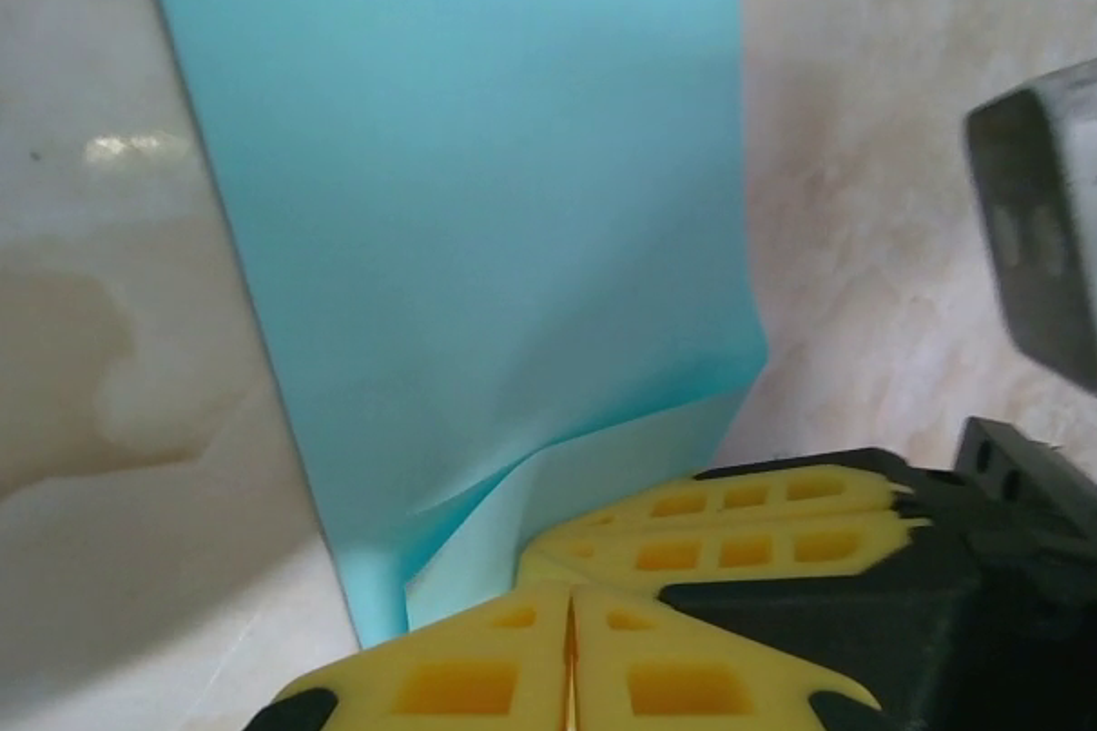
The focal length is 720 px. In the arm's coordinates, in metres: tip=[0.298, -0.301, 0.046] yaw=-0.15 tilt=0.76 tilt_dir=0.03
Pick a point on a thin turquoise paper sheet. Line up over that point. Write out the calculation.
Thin turquoise paper sheet: at (468, 118)
Spot straight below the gripper: (445, 523)
Offset right in the image ~ 0.007 m
Offset up in the image ~ 0.062 m
Image right, in the arm's axes = (cos(yaw), sin(yaw)) = (cos(-0.15), sin(-0.15)) = (0.989, -0.149)
Image up, in the arm's axes = (-sin(yaw), cos(yaw)) = (0.149, 0.989)
Move = offset right * image right + offset up * image up = 0.007 * (0.989, -0.149) + 0.062 * (0.149, 0.989) = (0.016, 0.060) m
New position = tip + move = (0.298, -0.301) + (0.016, 0.060) = (0.314, -0.241) m
Distance to move = sqrt(0.016**2 + 0.060**2) = 0.062 m
Lined up to begin with (within 0.02 m)? 0.062 >= 0.02, so no
